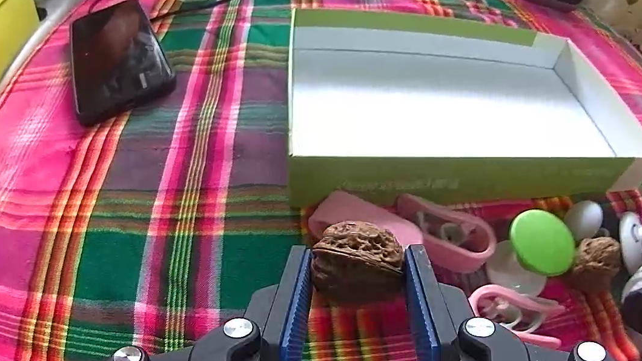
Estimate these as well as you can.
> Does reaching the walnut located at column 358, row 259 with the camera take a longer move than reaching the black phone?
No.
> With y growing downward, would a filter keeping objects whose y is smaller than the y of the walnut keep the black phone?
Yes.
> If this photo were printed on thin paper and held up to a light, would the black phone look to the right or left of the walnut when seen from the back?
Right.
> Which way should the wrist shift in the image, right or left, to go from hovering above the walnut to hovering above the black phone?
Left.
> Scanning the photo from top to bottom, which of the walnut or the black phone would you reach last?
The walnut.
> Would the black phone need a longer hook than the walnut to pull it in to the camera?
Yes.
